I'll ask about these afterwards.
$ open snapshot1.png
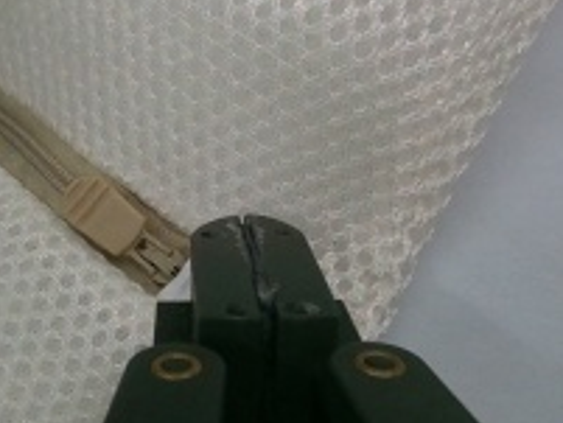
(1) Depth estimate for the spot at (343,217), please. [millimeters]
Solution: About 97 millimeters from the camera.
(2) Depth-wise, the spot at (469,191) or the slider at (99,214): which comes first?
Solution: That's the slider at (99,214).
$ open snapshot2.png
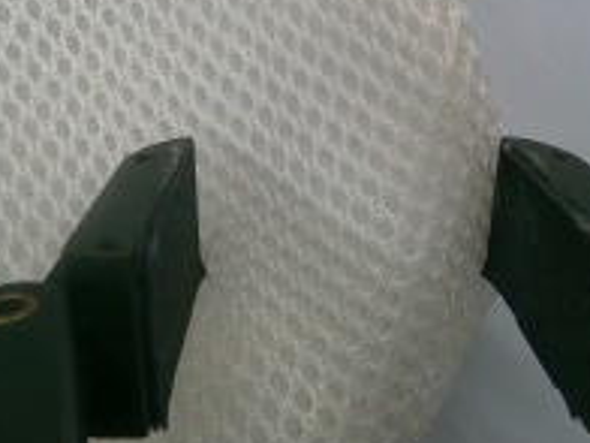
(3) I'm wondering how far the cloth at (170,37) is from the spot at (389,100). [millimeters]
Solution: Estimated: 39 millimeters.
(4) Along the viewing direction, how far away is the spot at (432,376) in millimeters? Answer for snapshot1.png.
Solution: Looks like 69 millimeters.
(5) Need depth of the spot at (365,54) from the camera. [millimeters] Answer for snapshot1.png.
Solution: Around 96 millimeters.
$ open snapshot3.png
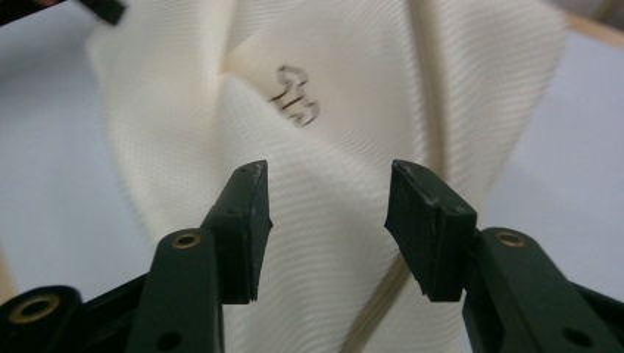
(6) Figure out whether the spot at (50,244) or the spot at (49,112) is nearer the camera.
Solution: The nearer one is the spot at (50,244).
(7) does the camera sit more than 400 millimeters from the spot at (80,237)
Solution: No.
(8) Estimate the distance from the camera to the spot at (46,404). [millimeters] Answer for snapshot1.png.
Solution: That's 86 millimeters.
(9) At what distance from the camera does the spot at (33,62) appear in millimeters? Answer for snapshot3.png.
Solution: Roughly 366 millimeters from the viewpoint.
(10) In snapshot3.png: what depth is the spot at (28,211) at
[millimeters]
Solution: It's 258 millimeters away.
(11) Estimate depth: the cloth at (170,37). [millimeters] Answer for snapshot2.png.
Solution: The depth is 109 millimeters.
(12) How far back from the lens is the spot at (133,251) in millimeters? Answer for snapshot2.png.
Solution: It's about 69 millimeters away.
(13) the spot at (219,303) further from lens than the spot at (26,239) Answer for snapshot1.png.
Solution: No.
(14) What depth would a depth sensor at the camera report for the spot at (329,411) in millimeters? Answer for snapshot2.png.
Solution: The spot at (329,411) sits about 97 millimeters away.
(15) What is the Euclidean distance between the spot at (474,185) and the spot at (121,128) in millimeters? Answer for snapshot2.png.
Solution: roughly 57 millimeters
